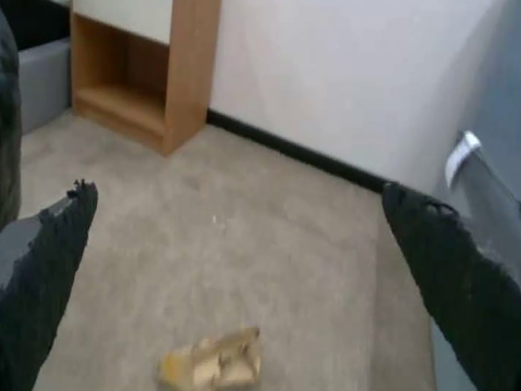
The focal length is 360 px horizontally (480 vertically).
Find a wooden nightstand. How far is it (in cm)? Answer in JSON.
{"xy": [145, 12], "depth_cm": 104.9}
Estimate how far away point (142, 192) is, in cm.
100.2
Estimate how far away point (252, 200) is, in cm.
106.6
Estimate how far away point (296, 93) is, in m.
1.257
